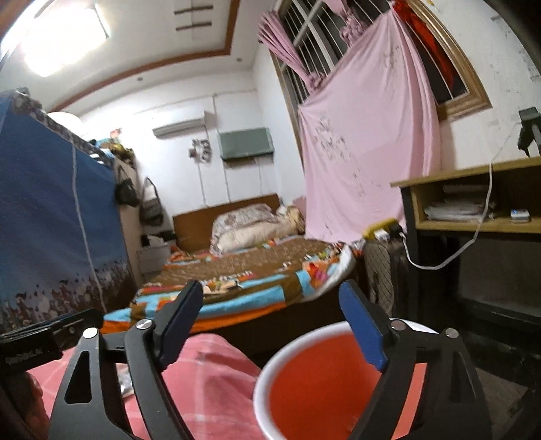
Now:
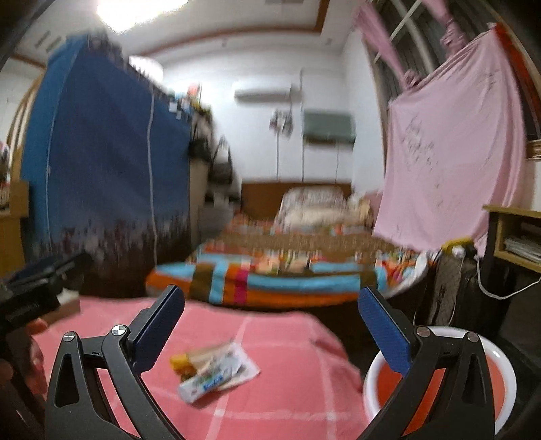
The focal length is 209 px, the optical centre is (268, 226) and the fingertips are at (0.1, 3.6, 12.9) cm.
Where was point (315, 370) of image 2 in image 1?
[191, 380]
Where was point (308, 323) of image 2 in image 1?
[208, 341]
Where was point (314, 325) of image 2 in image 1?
[214, 342]
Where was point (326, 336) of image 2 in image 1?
[222, 349]
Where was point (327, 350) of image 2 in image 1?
[215, 362]
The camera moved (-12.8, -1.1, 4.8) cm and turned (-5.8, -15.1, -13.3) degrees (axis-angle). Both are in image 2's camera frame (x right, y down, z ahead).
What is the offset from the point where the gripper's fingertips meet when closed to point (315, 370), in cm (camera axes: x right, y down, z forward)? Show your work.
Match in image 1: (191, 380)
Lens distortion: too large to triangulate
Depth ≈ 18.2 cm
Right of the camera ≈ 5.1 cm
Down from the camera ≈ 15.6 cm
From the fingertips = (right, down, depth) − fingertips = (5.1, 15.6, 18.2) − (0.1, 3.6, 12.9) = (5.0, 12.0, 5.3) cm
Would closing now pinch that exact spot? no
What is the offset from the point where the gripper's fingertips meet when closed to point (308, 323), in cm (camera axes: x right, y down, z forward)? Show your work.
Match in image 1: (208, 341)
Lens distortion: too large to triangulate
Depth ≈ 32.0 cm
Right of the camera ≈ 6.9 cm
Down from the camera ≈ 16.4 cm
From the fingertips = (right, down, depth) − fingertips = (6.9, 16.4, 32.0) − (0.1, 3.6, 12.9) = (6.8, 12.8, 19.1) cm
Would closing now pinch that exact spot? no
